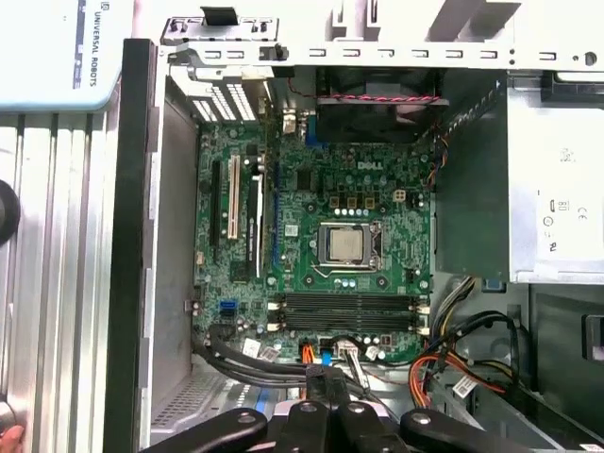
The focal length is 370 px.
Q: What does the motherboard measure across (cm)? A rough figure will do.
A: 24 cm
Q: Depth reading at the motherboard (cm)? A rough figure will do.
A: 39 cm
